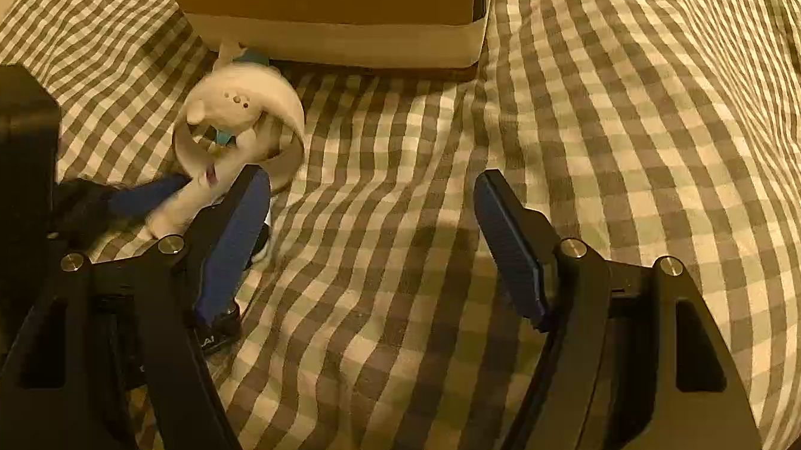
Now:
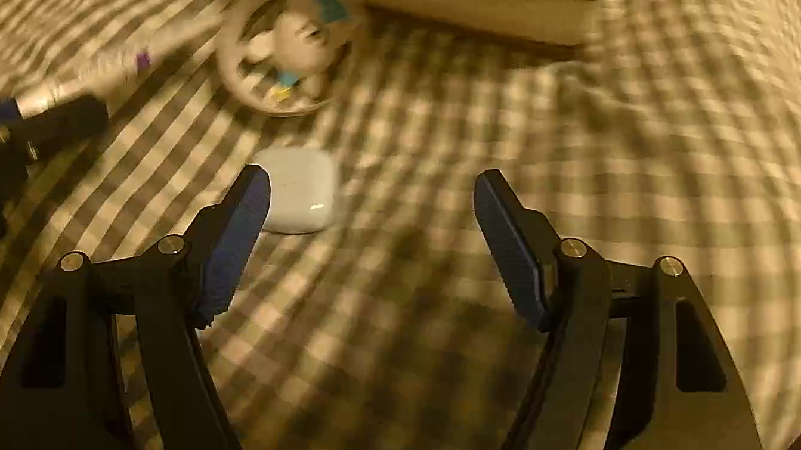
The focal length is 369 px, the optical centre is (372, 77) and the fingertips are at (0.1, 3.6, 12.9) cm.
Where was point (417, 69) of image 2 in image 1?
[330, 112]
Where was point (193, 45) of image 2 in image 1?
[142, 116]
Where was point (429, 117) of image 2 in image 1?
[339, 154]
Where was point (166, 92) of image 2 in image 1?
[123, 161]
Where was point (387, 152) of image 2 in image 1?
[306, 190]
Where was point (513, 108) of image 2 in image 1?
[414, 134]
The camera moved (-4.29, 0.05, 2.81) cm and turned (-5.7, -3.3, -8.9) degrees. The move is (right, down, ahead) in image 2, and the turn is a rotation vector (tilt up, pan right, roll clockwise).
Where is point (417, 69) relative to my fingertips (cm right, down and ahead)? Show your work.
Same point in image 1: (330, 112)
Lens distortion: small
Without the rotation = (330, 112) rotated by (5.7, 3.3, 8.9) degrees = (349, 70)
Disparity in x = 349 - 417 = -68 px
Pixels from centre = 349 - 372 = -23 px
Depth = (focal length * move right - pixels from centre * move ahead) / disparity = (369 * (-4.29) - (-23) * 2.81) / (-68) = (-1583.01 - (-64.63)) / (-68) = -1518.38 / (-68) = 22.3 cm
Right of the camera = (x - centre x) * depth / focal length = (417 - 372) * 22.3 / 369 = 2.7 cm
Down from the camera = (y - centre y) * depth / focal length = (69 - 77) * 22.3 / 369 = -0.5 cm
From the fingertips = (right, down, depth) - fingertips = (2.7, -0.5, 22.3) - (0.1, 3.6, 12.9) = (2.6, -4.1, 9.4) cm
If I closed now, would that point be between the fingertips? no
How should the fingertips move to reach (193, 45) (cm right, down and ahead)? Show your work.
Same point in image 1: (142, 116)
Lens distortion: too large to triangulate
Depth ~ 21.5 cm
Right of the camera ~ -11.4 cm
Down from the camera ~ -2.1 cm
From the fingertips = (right, down, depth) - fingertips = (-11.4, -2.1, 21.5) - (0.1, 3.6, 12.9) = (-11.5, -5.7, 8.6) cm
If I closed now, would that point be between the fingertips? no
